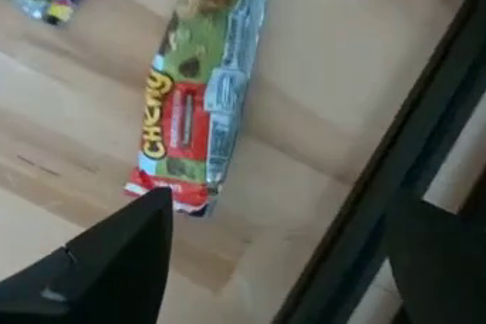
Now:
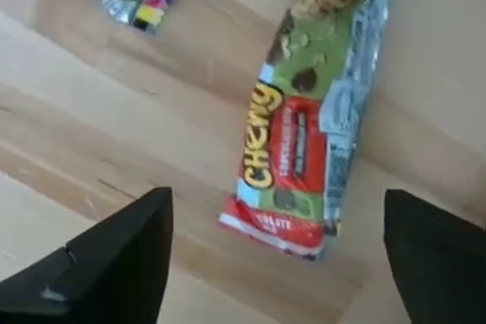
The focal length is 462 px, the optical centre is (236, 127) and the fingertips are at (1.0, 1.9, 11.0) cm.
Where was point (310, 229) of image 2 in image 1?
[197, 191]
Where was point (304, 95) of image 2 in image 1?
[190, 80]
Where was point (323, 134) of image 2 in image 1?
[206, 112]
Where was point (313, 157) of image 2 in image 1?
[198, 131]
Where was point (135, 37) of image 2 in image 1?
[47, 31]
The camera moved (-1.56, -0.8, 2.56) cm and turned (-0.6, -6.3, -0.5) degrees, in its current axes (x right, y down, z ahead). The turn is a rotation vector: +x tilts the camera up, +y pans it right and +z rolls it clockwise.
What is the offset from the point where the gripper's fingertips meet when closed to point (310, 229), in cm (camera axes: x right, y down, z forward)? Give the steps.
In image 1: (197, 191)
Lens distortion: small
With the camera's turn undone = (197, 191) rotated by (0.6, 6.3, 0.5) degrees = (247, 186)
Shift in x = 247 - 310 = -63 px
Pixels from centre = 247 - 236 = 11 px
Depth = (focal length · move right - pixels from centre · move ahead) / shift = (462 · (-1.56) - 11 · 2.56) / (-63) = (-720.72 - 28.16) / (-63) = -748.88 / (-63) = 11.9 cm
Right of the camera = (x - centre x) · depth / focal length = (310 - 236) · 11.9 / 462 = 1.9 cm
Down from the camera = (y - centre y) · depth / focal length = (229 - 127) · 11.9 / 462 = 2.6 cm
Offset = (right, down, depth) - fingertips = (1.9, 2.6, 11.9) - (1.0, 1.9, 11.0) = (0.9, 0.7, 0.9) cm
Would the fingertips close on that exact spot? maybe
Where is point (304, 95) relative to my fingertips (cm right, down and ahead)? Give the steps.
In image 1: (190, 80)
Lens distortion: small
With the camera's turn undone = (190, 80) rotated by (0.6, 6.3, 0.5) degrees = (241, 75)
Shift in x = 241 - 304 = -63 px
Pixels from centre = 241 - 236 = 5 px
Depth = (focal length · move right - pixels from centre · move ahead) / shift = (462 · (-1.56) - 5 · 2.56) / (-63) = (-720.72 - 12.8) / (-63) = -733.52 / (-63) = 11.6 cm
Right of the camera = (x - centre x) · depth / focal length = (304 - 236) · 11.6 / 462 = 1.7 cm
Down from the camera = (y - centre y) · depth / focal length = (95 - 127) · 11.6 / 462 = -0.8 cm
Offset = (right, down, depth) - fingertips = (1.7, -0.8, 11.6) - (1.0, 1.9, 11.0) = (0.7, -2.7, 0.6) cm
Would the fingertips close on that exact spot? no
